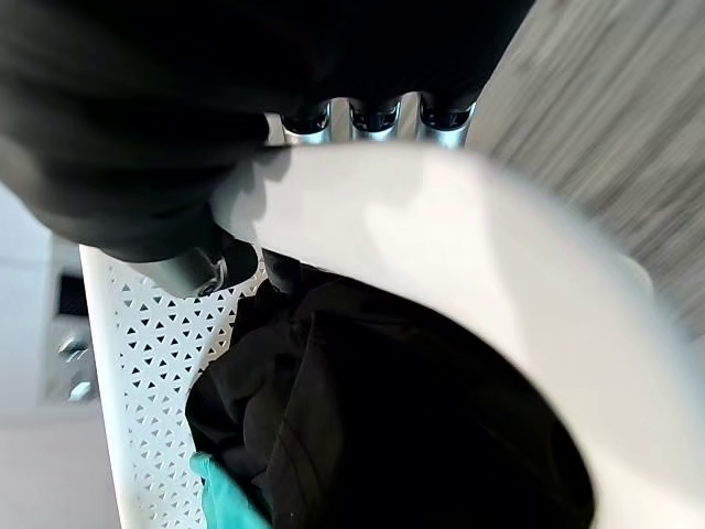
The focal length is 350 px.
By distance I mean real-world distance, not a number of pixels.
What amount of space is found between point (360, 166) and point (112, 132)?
0.122ft

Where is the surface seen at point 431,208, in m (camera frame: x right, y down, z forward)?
(0.015, -0.012, 0.056)

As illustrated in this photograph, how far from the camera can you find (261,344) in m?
0.18

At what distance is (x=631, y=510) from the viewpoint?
60mm

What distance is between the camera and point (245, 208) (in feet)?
0.26

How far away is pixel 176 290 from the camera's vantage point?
10.4cm

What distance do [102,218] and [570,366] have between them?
0.266 feet

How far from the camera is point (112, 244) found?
0.07m

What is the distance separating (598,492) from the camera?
0.06 metres

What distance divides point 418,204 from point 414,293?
18 mm

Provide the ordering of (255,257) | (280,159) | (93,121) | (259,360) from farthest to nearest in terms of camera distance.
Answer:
1. (259,360)
2. (255,257)
3. (280,159)
4. (93,121)

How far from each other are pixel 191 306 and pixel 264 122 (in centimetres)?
15.4

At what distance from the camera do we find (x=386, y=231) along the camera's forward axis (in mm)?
61

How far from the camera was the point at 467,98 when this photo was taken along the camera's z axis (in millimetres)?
87

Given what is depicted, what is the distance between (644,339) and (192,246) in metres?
0.09

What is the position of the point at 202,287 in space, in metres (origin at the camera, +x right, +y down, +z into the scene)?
(-0.040, 0.002, 0.105)

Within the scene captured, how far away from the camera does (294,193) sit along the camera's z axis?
2.75 inches

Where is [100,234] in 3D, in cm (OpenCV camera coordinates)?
(-4.5, -0.9, 6.8)

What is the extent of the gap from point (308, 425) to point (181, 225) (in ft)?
0.33

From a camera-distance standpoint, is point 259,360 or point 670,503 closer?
point 670,503

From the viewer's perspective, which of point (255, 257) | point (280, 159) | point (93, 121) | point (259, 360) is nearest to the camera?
point (93, 121)

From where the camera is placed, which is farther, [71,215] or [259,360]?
[259,360]
